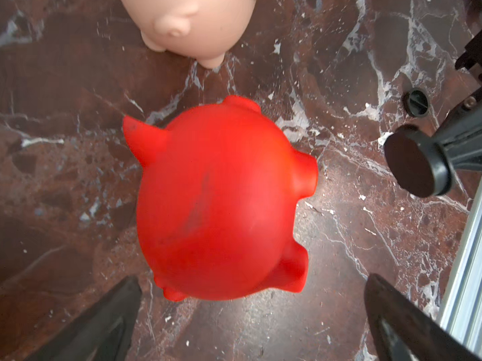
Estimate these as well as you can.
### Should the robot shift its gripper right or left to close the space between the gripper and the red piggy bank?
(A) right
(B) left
(B) left

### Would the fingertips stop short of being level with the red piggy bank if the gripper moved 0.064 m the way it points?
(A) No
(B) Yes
(A) No

